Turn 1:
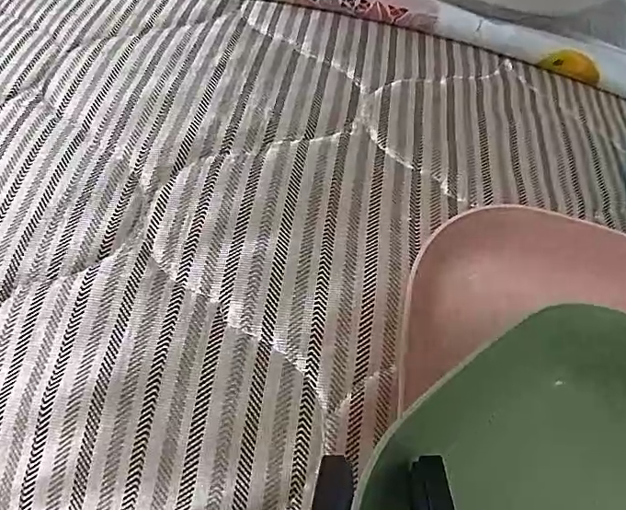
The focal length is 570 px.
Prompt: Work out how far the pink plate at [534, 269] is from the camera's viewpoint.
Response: It's roughly 18.8cm from the lens.

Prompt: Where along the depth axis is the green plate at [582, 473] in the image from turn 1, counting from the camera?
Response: The green plate at [582, 473] in the image from turn 1 sits about 13.6cm away.

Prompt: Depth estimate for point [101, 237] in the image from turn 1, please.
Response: 19.3cm.

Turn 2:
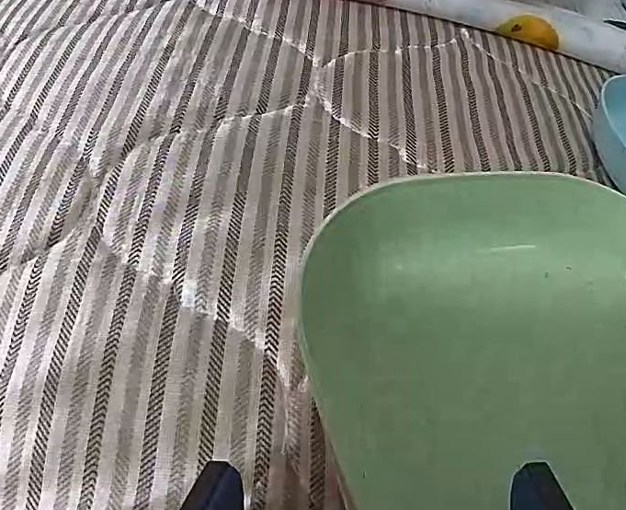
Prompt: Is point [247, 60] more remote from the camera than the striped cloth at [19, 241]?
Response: yes

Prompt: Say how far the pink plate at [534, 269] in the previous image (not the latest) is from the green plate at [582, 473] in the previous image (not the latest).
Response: approx 7.6cm

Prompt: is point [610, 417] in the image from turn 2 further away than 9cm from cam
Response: yes

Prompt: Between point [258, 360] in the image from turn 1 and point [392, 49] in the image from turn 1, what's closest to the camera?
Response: Looks like point [258, 360] in the image from turn 1.

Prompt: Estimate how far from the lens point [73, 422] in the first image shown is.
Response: About 15.4cm from the camera.

